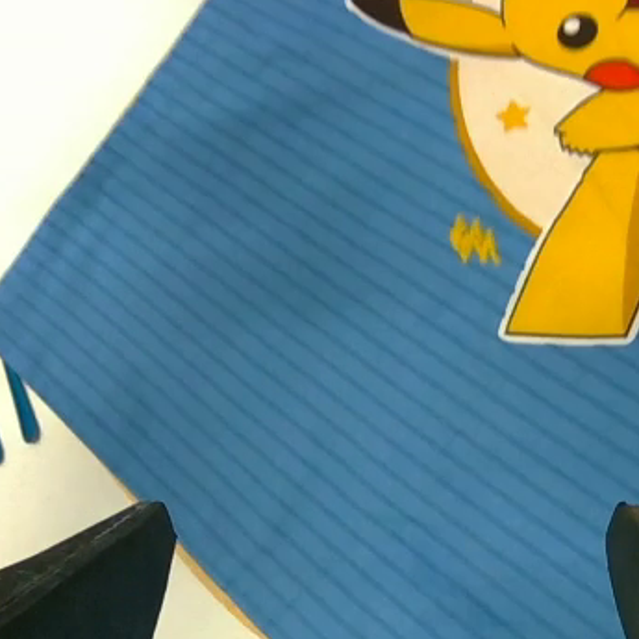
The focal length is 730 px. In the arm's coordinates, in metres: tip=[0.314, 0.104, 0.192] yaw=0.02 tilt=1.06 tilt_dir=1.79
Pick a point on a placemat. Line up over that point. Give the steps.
Placemat: at (276, 308)
Spot straight below the gripper: (532, 529)
Gap right in the picture ~ -0.129 m
Gap up in the picture ~ 0.116 m
Picture right, in the arm's axes = (cos(yaw), sin(yaw)) = (cos(0.02), sin(0.02)) = (1.000, 0.020)
Picture up, in the arm's axes = (-sin(yaw), cos(yaw)) = (-0.020, 1.000)
Move = gap right * picture right + gap up * picture up = -0.129 * (1.000, 0.020) + 0.116 * (-0.020, 1.000) = (-0.131, 0.113) m
Goal = tip + move = (0.314, 0.104) + (-0.131, 0.113) = (0.183, 0.217) m
Length of the move = sqrt((-0.131)**2 + 0.113**2) = 0.173 m
Already lined up (within 0.02 m)? 0.173 >= 0.02, so no
